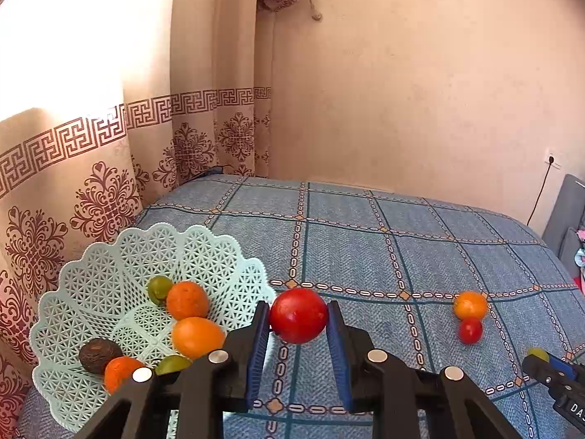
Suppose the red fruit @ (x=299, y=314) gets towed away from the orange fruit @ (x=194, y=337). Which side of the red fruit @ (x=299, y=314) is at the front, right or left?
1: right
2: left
1: right
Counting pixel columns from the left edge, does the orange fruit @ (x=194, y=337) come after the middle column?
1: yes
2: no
2: no
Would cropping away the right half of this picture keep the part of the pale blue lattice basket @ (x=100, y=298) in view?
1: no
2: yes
2: yes
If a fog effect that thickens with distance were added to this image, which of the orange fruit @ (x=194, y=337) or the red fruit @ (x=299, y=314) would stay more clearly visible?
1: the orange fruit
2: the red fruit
2: the red fruit
